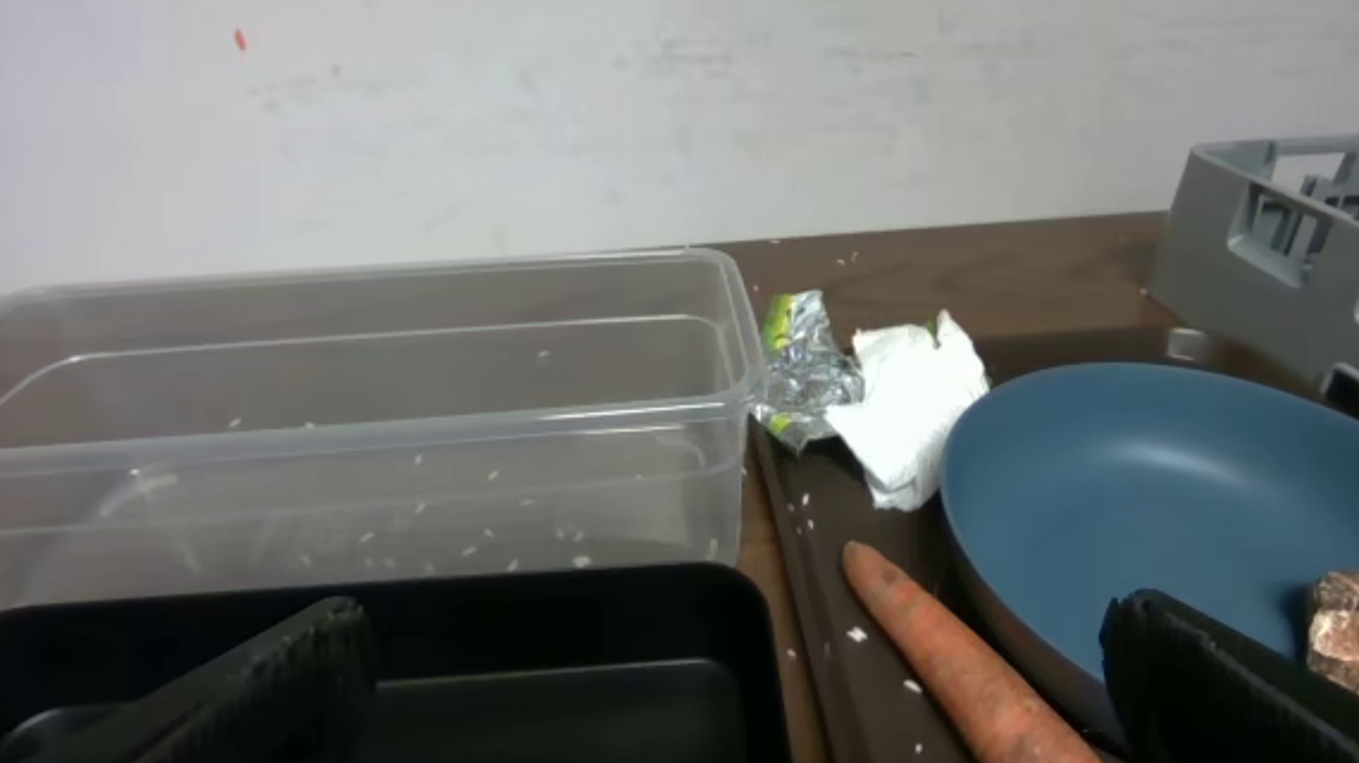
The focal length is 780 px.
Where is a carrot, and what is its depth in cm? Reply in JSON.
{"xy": [1031, 752], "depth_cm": 22.3}
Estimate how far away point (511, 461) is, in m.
0.26
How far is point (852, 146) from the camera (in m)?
0.60
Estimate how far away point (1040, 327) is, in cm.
50.2
